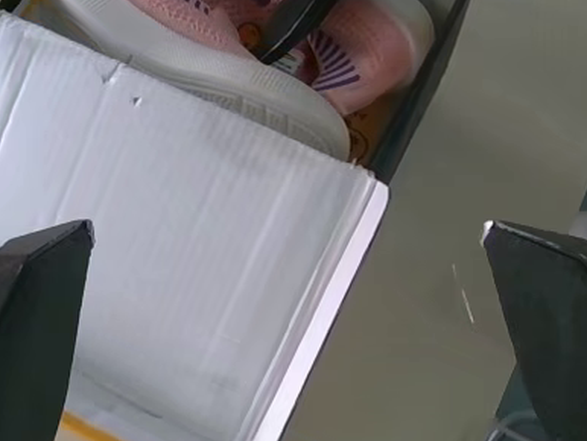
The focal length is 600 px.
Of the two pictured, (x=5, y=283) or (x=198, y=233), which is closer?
(x=5, y=283)

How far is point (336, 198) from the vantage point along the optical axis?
218 millimetres

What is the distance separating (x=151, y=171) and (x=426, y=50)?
0.479 feet

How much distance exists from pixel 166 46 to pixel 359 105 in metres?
0.094

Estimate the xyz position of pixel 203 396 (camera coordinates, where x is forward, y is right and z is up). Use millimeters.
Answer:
(225, -34, -66)

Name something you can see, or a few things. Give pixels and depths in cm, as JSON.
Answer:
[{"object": "pink shoes", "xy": [271, 6], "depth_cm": 29.2}]

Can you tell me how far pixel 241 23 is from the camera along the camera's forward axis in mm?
297

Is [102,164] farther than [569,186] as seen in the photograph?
No

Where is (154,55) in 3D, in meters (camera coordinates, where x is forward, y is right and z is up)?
(0.243, -0.058, 0.069)

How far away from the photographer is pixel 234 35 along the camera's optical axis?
27.9cm

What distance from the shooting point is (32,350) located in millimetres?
72

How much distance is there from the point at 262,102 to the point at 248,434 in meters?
0.128

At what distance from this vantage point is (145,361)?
8.96 inches

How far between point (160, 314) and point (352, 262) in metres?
0.075

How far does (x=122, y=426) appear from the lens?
210 mm

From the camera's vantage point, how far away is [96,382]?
0.757 ft

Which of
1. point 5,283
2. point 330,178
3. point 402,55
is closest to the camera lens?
point 5,283

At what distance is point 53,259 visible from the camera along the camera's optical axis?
8.1 centimetres
